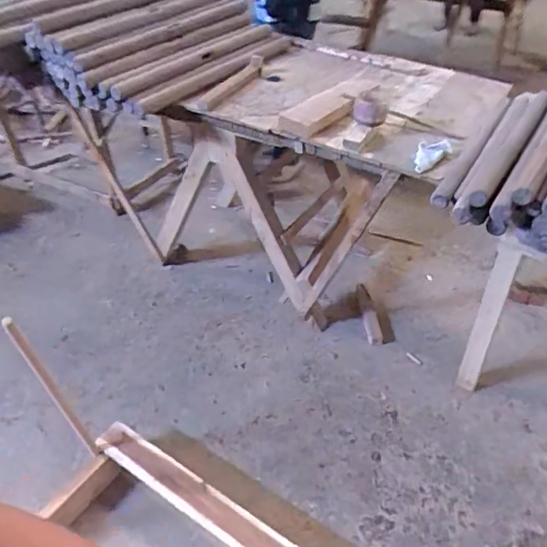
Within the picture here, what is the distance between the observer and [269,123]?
54.75 inches

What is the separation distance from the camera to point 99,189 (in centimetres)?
238.7

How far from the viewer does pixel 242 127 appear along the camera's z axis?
137.7 cm

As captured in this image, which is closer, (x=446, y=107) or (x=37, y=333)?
(x=446, y=107)

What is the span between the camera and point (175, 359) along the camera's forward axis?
1719 mm

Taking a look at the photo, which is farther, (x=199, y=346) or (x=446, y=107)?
(x=199, y=346)

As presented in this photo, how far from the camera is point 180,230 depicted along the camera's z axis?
2202mm

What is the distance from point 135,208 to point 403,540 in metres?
1.601

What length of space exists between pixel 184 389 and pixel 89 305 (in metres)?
0.559

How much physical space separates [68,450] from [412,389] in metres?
1.014

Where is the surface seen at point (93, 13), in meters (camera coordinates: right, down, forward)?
(-0.583, -0.843, 1.726)

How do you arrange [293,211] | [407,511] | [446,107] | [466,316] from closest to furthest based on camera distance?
[407,511], [446,107], [466,316], [293,211]

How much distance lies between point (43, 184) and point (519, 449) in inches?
90.58

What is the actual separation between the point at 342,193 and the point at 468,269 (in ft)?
1.825

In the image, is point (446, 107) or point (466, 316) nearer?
point (446, 107)

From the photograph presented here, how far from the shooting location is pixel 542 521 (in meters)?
1.286

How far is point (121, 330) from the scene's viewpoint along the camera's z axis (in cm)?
182.3

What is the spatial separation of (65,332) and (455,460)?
126.5 cm

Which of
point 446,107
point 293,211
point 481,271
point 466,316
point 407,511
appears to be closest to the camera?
point 407,511

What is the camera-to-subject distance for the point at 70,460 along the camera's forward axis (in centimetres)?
147.4

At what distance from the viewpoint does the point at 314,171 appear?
222.6 cm

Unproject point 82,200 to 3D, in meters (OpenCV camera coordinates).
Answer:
(-0.871, -0.334, 2.419)

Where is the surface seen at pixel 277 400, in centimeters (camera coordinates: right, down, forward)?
(1.1, 37.4, 154.1)
